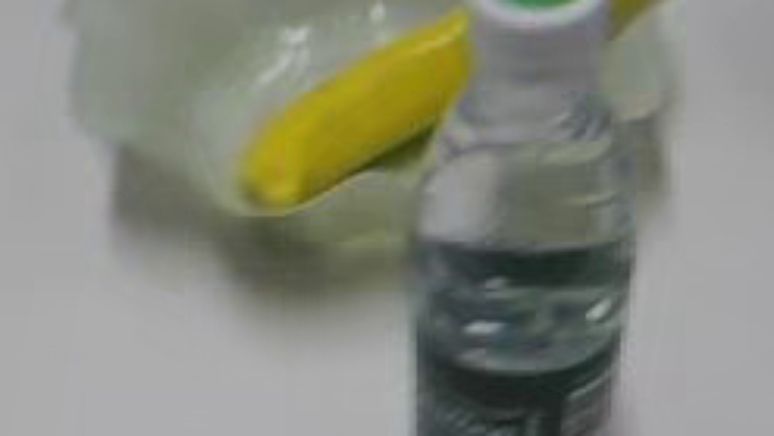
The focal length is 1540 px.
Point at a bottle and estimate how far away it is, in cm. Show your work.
Location: (524, 214)
Edges: (415, 244), (631, 253)
Apparent size = √((631 − 415)² + (253 − 244)²) = 216 px
Actual size ≈ 5.2 cm
Distance = focal length × actual size ÷ apparent size = 1540 × 5.2 ÷ 216 = 37.1 cm
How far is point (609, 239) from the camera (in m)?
0.365
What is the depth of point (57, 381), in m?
0.488
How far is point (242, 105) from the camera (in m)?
0.587
